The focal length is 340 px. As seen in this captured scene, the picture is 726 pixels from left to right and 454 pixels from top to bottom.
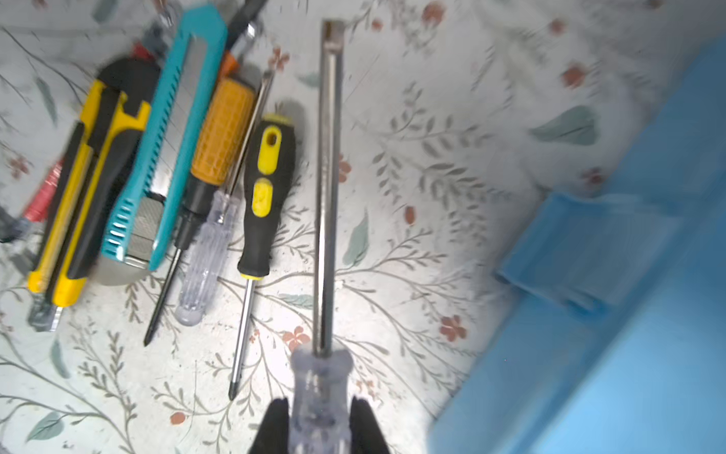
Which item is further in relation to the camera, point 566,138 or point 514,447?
point 566,138

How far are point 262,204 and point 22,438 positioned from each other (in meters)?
0.233

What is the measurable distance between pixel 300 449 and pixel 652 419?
0.198 meters

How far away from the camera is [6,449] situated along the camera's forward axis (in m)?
0.210

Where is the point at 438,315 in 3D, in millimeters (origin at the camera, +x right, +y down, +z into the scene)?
(40, 46, 197)

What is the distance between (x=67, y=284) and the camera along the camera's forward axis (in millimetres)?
181

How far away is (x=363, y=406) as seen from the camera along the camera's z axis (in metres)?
0.087

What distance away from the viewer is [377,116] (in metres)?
0.195

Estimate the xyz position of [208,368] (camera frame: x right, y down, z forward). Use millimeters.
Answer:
(-96, 82, 204)

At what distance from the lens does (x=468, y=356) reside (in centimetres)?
19.8

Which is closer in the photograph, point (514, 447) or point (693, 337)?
point (514, 447)

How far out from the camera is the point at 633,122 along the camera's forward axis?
0.624 ft

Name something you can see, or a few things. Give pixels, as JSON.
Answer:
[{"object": "clear-handled screwdriver", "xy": [324, 242]}]

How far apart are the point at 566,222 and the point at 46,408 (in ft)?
1.081

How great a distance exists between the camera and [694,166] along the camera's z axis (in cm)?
13.4

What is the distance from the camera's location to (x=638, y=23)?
7.42 inches

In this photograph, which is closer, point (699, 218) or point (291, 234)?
point (699, 218)

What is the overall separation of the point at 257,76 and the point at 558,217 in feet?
0.578
